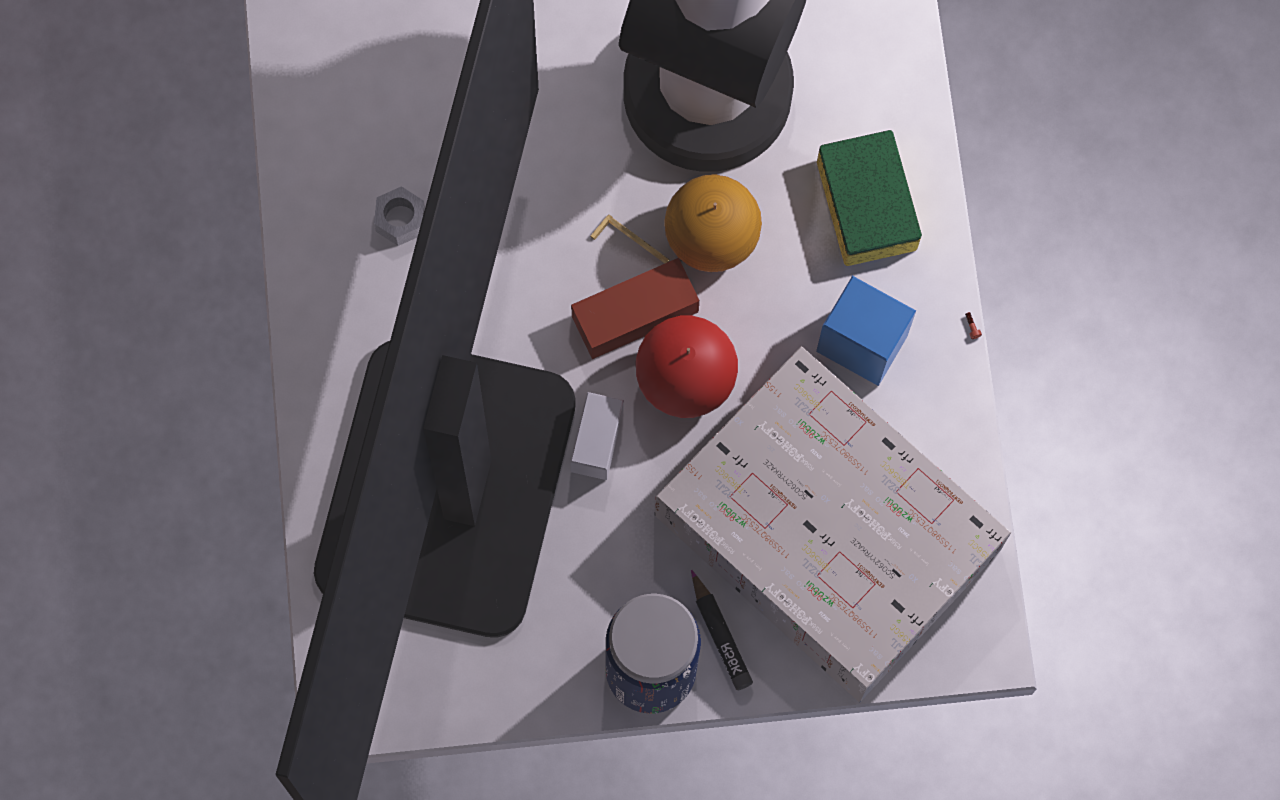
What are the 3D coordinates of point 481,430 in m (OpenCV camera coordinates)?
(-0.119, 0.023, 2.149)

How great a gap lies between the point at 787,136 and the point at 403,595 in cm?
52.8

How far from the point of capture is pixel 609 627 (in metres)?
2.134

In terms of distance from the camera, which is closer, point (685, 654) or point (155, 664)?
point (685, 654)

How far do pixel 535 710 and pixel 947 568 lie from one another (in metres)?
0.337

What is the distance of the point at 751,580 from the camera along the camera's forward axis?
2.198 metres

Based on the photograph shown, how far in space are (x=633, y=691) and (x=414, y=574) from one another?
7.34 inches

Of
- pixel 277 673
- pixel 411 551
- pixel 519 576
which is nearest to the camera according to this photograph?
pixel 411 551

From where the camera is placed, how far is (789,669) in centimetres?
224.3

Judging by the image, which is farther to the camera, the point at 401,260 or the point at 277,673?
the point at 277,673

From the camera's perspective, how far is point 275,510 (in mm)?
3194

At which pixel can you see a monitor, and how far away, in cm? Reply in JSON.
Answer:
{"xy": [430, 442], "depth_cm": 203.6}

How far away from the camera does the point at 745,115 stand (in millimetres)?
2332

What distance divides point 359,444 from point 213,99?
115.0cm

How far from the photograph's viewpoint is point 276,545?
3.183 m

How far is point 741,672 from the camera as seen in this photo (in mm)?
2227

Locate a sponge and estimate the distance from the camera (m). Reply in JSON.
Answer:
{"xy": [868, 197], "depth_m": 2.314}

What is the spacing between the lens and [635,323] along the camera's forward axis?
90.01 inches

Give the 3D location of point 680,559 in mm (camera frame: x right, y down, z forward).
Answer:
(32, 126, 2266)
